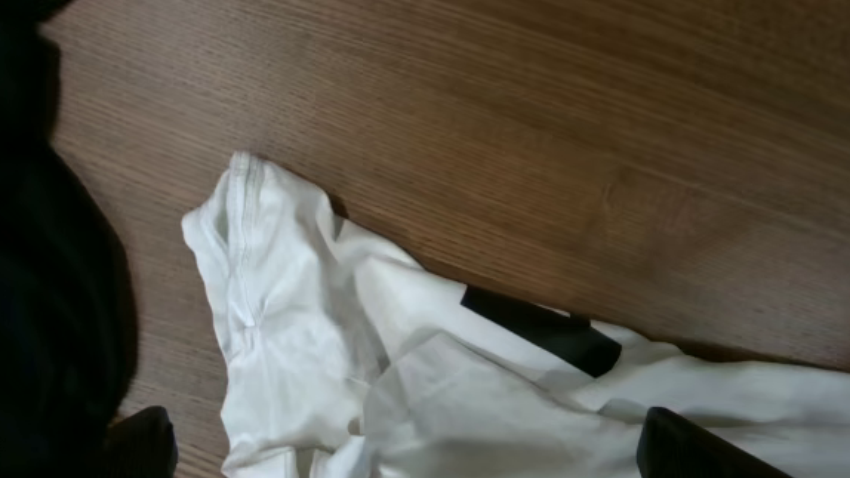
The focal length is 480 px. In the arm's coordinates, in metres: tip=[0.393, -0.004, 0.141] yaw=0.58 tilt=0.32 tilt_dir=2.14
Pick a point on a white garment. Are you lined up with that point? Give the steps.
White garment: at (407, 421)
Where the gripper would land: (408, 288)
Offset right in the picture ≈ 0.001 m
Offset up in the picture ≈ -0.070 m
Picture right, in the arm's axes = (cos(yaw), sin(yaw)) = (cos(0.58), sin(0.58)) = (0.836, 0.548)
Picture up, in the arm's axes = (-sin(yaw), cos(yaw)) = (-0.548, 0.836)
Move = offset right × picture right + offset up × picture up = 0.001 × (0.836, 0.548) + (-0.070) × (-0.548, 0.836) = (0.039, -0.058) m
New position = tip + move = (0.393, -0.004) + (0.039, -0.058) = (0.432, -0.062) m
Distance to move = √(0.039² + (-0.058)²) = 0.070 m
Lined up (within 0.02 m)? 0.070 ≥ 0.02, so no
